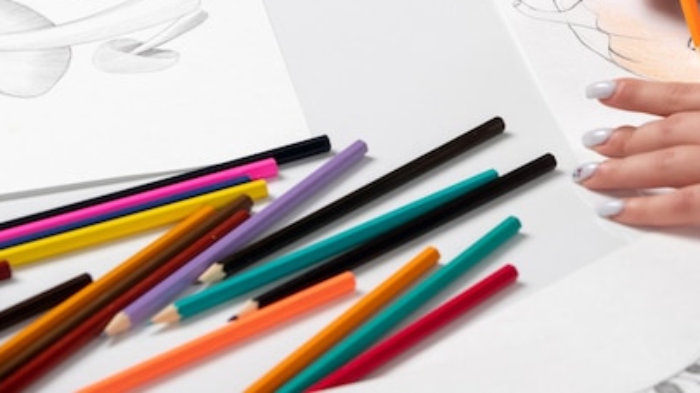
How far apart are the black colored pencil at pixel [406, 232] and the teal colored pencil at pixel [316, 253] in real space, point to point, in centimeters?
Around 4.2 centimeters, point to point.
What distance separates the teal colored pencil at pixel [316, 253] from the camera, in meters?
0.912 meters.
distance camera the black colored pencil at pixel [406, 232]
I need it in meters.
The camera is 0.925 meters from the black colored pencil at pixel [406, 232].
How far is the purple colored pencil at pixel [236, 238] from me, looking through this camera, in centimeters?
Depth: 92.0 centimeters.
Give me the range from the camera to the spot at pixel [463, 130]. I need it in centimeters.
It's about 99.4 centimeters away.
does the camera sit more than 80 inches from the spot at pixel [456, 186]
No.
